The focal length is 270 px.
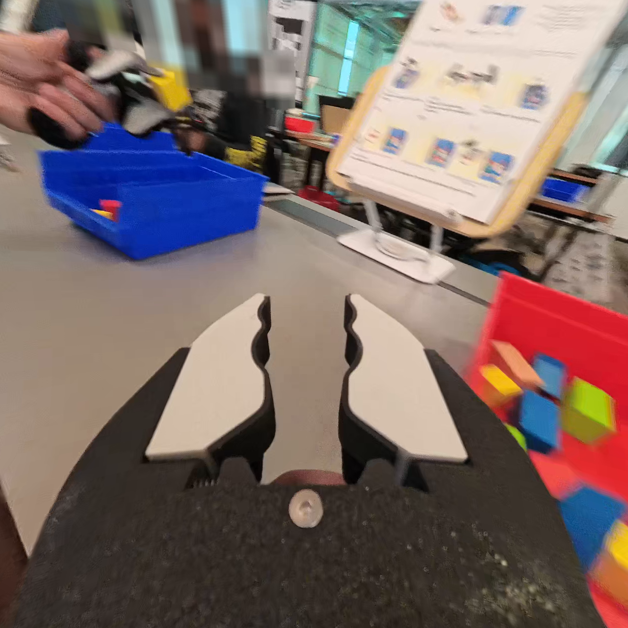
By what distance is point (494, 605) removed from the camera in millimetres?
39

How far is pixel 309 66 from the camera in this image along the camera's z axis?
39.62 inches

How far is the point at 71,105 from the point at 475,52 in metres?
0.58

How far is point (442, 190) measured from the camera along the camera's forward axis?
45.2 centimetres

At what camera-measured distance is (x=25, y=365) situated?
0.24 meters

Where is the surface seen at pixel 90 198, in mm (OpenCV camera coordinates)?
(-391, -201, 477)

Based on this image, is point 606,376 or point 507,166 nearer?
point 606,376

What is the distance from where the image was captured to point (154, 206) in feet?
1.25

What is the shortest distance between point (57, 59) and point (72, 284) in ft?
0.78

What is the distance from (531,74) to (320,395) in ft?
1.81

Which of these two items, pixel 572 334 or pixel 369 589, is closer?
pixel 369 589

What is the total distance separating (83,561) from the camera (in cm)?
4.4

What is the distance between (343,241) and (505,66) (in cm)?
36.3

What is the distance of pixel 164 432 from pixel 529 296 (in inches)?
15.90

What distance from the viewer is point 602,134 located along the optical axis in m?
4.18

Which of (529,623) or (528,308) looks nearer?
(529,623)

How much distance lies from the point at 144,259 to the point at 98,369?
22.0 cm

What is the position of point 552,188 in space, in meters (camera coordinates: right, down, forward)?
(1.694, -0.893, 2.005)

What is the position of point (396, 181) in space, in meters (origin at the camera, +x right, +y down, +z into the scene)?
(0.142, -0.231, 0.486)

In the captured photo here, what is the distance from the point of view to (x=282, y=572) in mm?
41

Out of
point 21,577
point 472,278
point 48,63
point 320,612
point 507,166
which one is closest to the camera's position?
point 320,612

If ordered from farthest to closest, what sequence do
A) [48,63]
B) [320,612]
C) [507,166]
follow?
[507,166]
[48,63]
[320,612]

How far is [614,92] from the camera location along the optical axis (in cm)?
405.9
